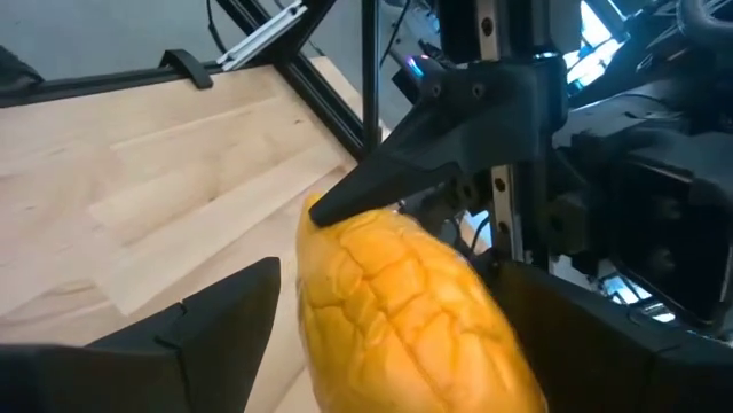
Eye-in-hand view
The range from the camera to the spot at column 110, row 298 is two hundred seventy-seven millimetres.
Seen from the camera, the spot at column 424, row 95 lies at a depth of one hundred fifty-four millimetres.
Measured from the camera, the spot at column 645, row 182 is one hundred twenty-four millimetres away.
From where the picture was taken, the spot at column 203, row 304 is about seventy-four millimetres away.
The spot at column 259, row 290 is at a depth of eighty-nine millimetres.
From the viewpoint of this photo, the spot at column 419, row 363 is seventy-eight millimetres away.
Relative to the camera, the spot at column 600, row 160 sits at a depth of one hundred thirty-four millimetres.
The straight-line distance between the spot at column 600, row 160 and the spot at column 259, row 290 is one hundred twenty-six millimetres.
